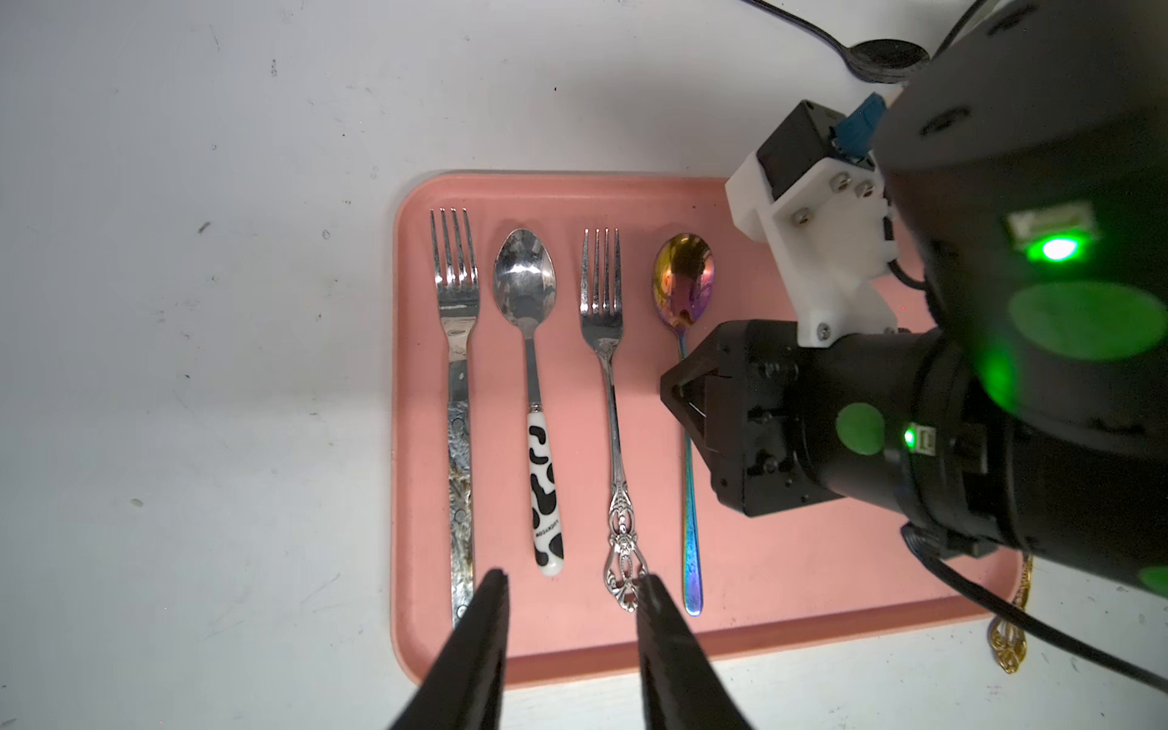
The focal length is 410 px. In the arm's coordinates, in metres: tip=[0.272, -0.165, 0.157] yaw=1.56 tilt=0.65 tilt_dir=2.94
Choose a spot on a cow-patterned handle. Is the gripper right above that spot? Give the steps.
Cow-patterned handle: at (544, 487)
Spot straight below the gripper: (542, 497)
Offset right in the picture ≈ 0.002 m
Offset up in the picture ≈ 0.005 m
Picture right, in the arm's axes = (cos(yaw), sin(yaw)) = (cos(1.56), sin(1.56)) = (0.011, 1.000)
Picture up, in the arm's axes = (-sin(yaw), cos(yaw)) = (-1.000, 0.011)
Move = offset right × picture right + offset up × picture up = 0.002 × (0.011, 1.000) + 0.005 × (-1.000, 0.011) = (-0.005, 0.002) m
New position = tip + move = (0.272, -0.165) + (-0.005, 0.002) = (0.267, -0.163) m
Length of the move = √((-0.005)² + 0.002²) = 0.005 m
Lined up (within 0.02 m)? 0.005 < 0.02, so yes
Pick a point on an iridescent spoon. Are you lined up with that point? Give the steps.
Iridescent spoon: at (683, 278)
Spot straight below the gripper: (542, 497)
Offset right in the picture ≈ 0.082 m
Offset up in the picture ≈ 0.117 m
Picture right, in the arm's axes = (cos(yaw), sin(yaw)) = (cos(1.56), sin(1.56)) = (0.011, 1.000)
Picture up, in the arm's axes = (-sin(yaw), cos(yaw)) = (-1.000, 0.011)
Move = offset right × picture right + offset up × picture up = 0.082 × (0.011, 1.000) + 0.117 × (-1.000, 0.011) = (-0.116, 0.083) m
New position = tip + move = (0.272, -0.165) + (-0.116, 0.083) = (0.156, -0.082) m
Length of the move = √((-0.116)² + 0.083²) = 0.143 m
Lined up (within 0.02 m)? 0.143 ≥ 0.02, so no
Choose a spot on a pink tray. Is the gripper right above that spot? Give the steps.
Pink tray: at (789, 569)
Spot straight below the gripper: (542, 497)
Offset right in the picture ≈ 0.152 m
Offset up in the picture ≈ -0.045 m
Picture right, in the arm's axes = (cos(yaw), sin(yaw)) = (cos(1.56), sin(1.56)) = (0.011, 1.000)
Picture up, in the arm's axes = (-sin(yaw), cos(yaw)) = (-1.000, 0.011)
Move = offset right × picture right + offset up × picture up = 0.152 × (0.011, 1.000) + (-0.045) × (-1.000, 0.011) = (0.047, 0.152) m
New position = tip + move = (0.272, -0.165) + (0.047, 0.152) = (0.319, -0.013) m
Length of the move = √(0.047² + 0.152²) = 0.159 m
Lined up (within 0.02 m)? 0.159 ≥ 0.02, so no
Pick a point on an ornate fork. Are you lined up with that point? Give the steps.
Ornate fork: at (601, 317)
Spot straight below the gripper: (542, 497)
Offset right in the picture ≈ 0.036 m
Offset up in the picture ≈ 0.099 m
Picture right, in the arm's axes = (cos(yaw), sin(yaw)) = (cos(1.56), sin(1.56)) = (0.011, 1.000)
Picture up, in the arm's axes = (-sin(yaw), cos(yaw)) = (-1.000, 0.011)
Move = offset right × picture right + offset up × picture up = 0.036 × (0.011, 1.000) + 0.099 × (-1.000, 0.011) = (-0.099, 0.037) m
New position = tip + move = (0.272, -0.165) + (-0.099, 0.037) = (0.173, -0.128) m
Length of the move = √((-0.099)² + 0.037²) = 0.106 m
Lined up (within 0.02 m)? 0.106 ≥ 0.02, so no
